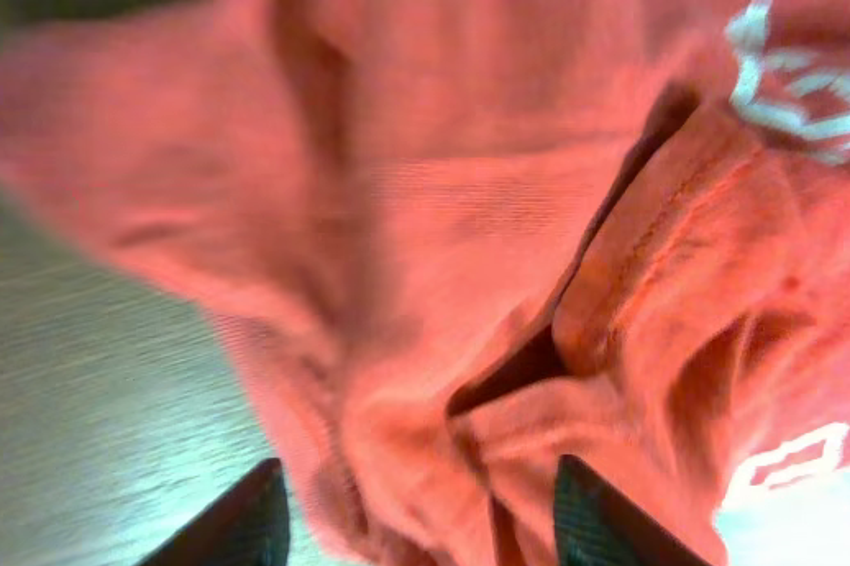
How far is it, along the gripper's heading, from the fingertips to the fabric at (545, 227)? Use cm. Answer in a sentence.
Along the tool axis, the fabric at (545, 227) sits beyond the tool tip by 5.7 cm.

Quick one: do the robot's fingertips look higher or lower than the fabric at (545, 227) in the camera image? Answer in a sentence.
The robot's fingertips are lower in the camera image.

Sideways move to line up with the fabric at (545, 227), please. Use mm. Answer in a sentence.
The lateral move that lines the hand up with the fabric at (545, 227) is 31 mm to the right.

